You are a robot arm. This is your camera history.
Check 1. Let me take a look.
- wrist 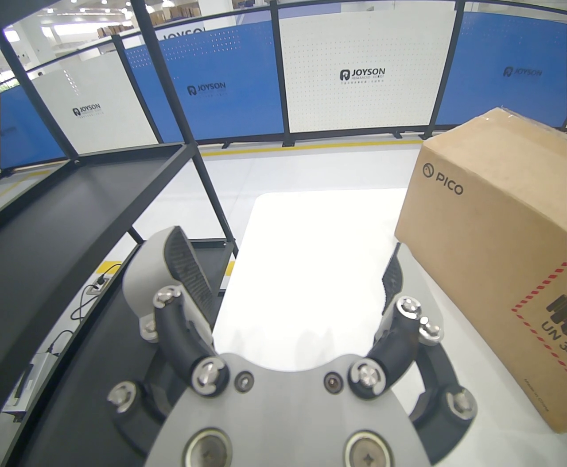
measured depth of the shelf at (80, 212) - 0.347 meters.
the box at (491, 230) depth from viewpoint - 0.202 meters.
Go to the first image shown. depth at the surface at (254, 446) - 0.046 meters.
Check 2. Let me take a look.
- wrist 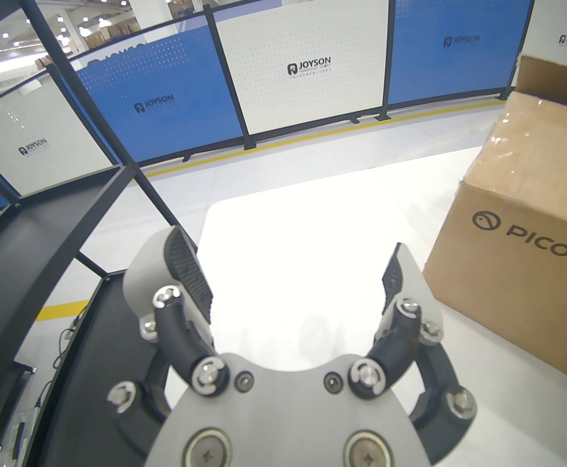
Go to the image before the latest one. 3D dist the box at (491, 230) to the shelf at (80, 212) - 0.586 meters.
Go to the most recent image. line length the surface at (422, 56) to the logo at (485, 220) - 2.608 meters.
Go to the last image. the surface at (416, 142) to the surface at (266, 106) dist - 1.443 meters.
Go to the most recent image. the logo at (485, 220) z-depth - 0.159 meters.
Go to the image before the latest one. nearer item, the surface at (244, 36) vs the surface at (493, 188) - The surface at (493, 188).
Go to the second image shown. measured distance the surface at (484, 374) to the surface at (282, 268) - 0.259 meters.
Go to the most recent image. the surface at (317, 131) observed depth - 2.271 meters.
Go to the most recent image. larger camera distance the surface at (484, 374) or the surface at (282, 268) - The surface at (282, 268).
